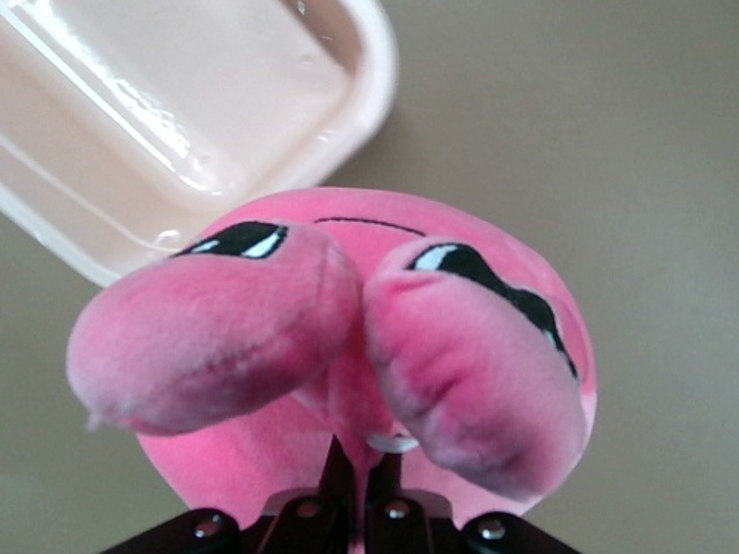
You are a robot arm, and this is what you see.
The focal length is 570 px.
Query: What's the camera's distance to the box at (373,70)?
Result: 12.3 inches or so.
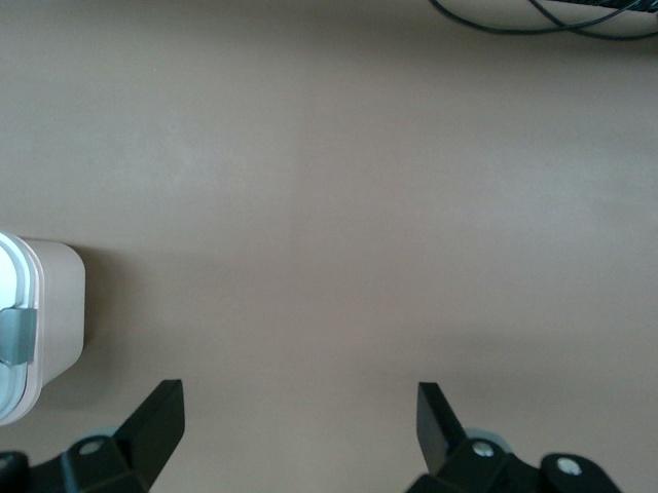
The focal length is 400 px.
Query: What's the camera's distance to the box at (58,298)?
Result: 20.0 inches or so.
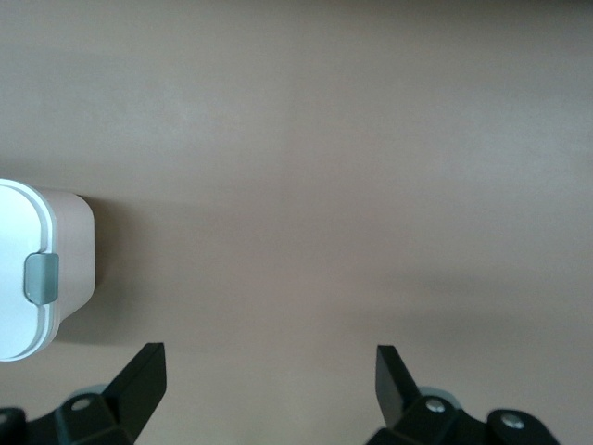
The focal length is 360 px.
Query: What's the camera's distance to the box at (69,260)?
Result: 19.9 inches or so.
